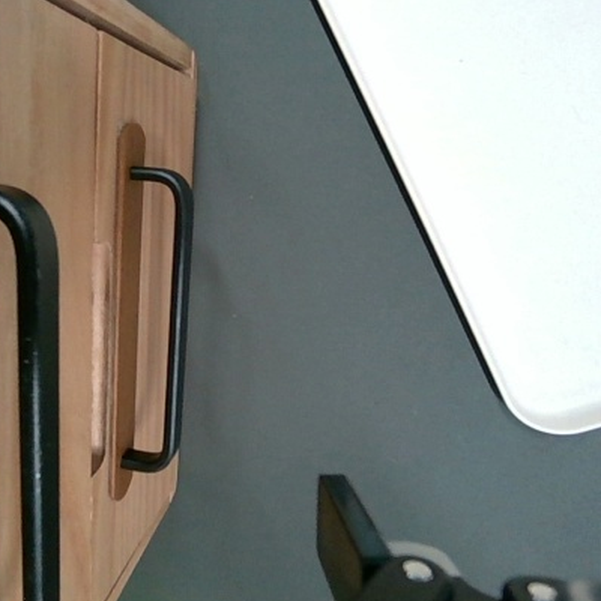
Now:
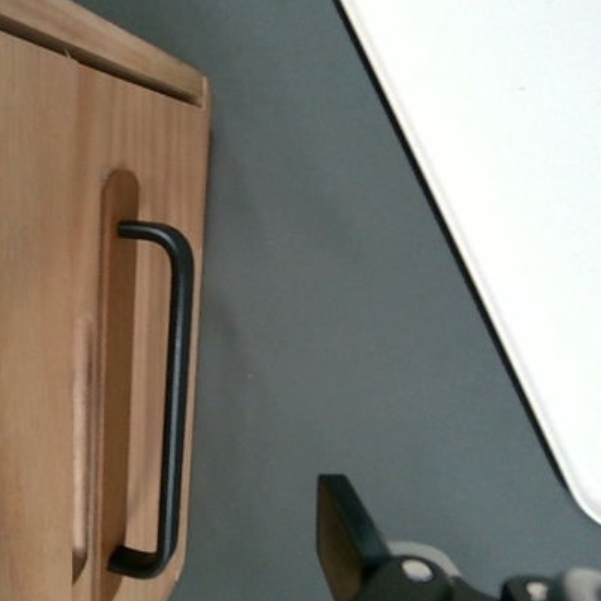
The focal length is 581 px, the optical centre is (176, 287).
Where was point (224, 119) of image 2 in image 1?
[209, 89]
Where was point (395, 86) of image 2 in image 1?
[356, 59]
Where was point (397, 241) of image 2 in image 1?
[359, 192]
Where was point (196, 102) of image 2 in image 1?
[186, 73]
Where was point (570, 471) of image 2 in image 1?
[503, 383]
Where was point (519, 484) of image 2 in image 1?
[462, 398]
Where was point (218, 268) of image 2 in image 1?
[205, 221]
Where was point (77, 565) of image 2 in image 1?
[95, 461]
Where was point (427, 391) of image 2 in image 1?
[386, 322]
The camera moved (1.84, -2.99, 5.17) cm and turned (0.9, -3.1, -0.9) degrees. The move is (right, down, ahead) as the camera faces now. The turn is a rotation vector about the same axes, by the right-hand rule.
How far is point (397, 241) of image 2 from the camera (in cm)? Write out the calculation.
Match in image 1: (359, 192)
Lens distortion: small
Corrected for the turn = (359, 192) rotated by (-0.9, 3.1, 0.9) degrees = (395, 203)
Disparity in y = 203 − 241 = -38 px
Pixels from centre = 203 − 287 = -84 px
Depth = (focal length × move down − pixels from centre × move ahead) ÷ disparity = (581 × (-2.99) − (-84) × 5.17) ÷ (-38) = (-1737.19 − (-434.28)) ÷ (-38) = -1302.91 ÷ (-38) = 34.3 cm
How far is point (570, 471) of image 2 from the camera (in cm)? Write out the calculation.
Match in image 1: (503, 383)
Lens distortion: small
Corrected for the turn = (503, 383) rotated by (-0.9, 3.1, 0.9) degrees = (545, 401)
Disparity in y = 401 − 471 = -70 px
Pixels from centre = 401 − 287 = 114 px
Depth = (focal length × move down − pixels from centre × move ahead) ÷ disparity = (581 × (-2.99) − 114 × 5.17) ÷ (-70) = (-1737.19 − 589.38) ÷ (-70) = -2326.57 ÷ (-70) = 33.2 cm
